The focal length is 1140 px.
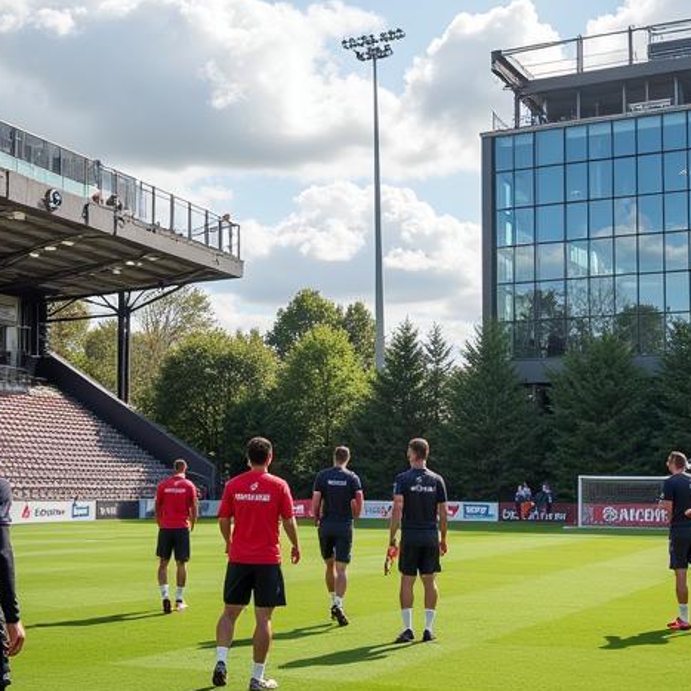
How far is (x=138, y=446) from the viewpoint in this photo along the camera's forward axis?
54337 millimetres

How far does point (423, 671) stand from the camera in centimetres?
1101

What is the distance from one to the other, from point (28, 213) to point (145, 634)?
3256cm

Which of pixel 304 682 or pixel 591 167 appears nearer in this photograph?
pixel 304 682

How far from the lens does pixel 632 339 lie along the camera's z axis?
62.7m

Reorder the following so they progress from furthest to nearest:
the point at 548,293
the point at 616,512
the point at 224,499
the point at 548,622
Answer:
the point at 548,293 → the point at 616,512 → the point at 548,622 → the point at 224,499

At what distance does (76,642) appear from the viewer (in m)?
12.7

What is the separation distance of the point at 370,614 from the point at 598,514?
2971 cm

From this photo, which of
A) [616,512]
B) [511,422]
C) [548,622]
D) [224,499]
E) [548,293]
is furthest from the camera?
[548,293]

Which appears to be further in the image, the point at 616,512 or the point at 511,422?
the point at 511,422

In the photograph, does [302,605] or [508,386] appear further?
[508,386]

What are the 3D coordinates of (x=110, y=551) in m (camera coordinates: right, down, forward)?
(-5.54, 4.83, 26.90)

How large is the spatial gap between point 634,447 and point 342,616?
41.1 m

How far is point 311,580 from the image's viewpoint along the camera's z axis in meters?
20.0

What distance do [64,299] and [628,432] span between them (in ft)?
95.6

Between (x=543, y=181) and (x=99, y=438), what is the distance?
3025cm

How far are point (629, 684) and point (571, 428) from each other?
149 feet

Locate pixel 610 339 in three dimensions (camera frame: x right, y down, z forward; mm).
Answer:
(12753, -315, 55429)

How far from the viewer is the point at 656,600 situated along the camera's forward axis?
1758cm

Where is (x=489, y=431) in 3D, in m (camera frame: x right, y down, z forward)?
(6.92, 4.12, 55.57)

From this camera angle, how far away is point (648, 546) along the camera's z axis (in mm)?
30798

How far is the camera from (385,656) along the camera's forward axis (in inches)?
469

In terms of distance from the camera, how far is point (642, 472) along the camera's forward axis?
53167mm
